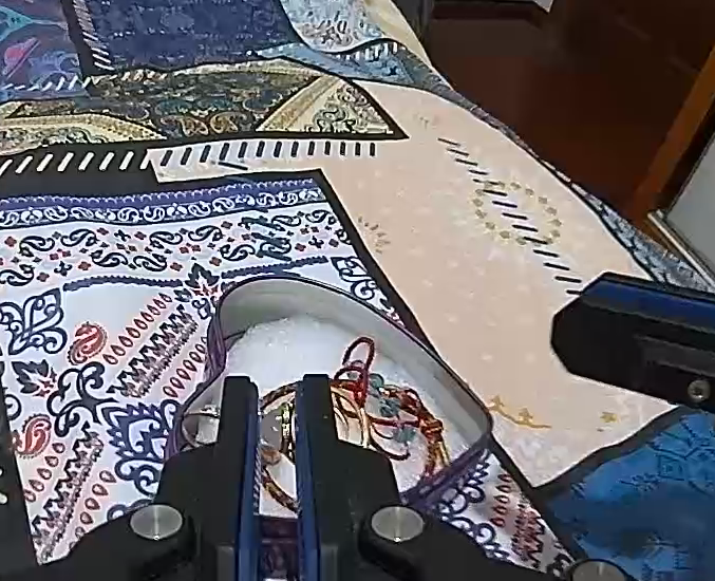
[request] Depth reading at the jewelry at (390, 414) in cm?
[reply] about 21.3 centimetres
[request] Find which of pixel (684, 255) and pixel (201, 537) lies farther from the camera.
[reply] pixel (684, 255)
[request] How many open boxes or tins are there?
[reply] Just one
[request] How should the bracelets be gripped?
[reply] Gently, without bending or tangling them
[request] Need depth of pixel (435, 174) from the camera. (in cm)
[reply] about 37.2 centimetres
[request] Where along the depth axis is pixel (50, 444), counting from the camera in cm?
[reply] about 19.9 centimetres
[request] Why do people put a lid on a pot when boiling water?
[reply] A lid traps heat, so the water boils faster.
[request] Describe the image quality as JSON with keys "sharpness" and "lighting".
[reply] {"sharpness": "slightly soft", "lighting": "adequate"}
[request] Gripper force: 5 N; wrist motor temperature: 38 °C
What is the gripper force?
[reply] 5 N
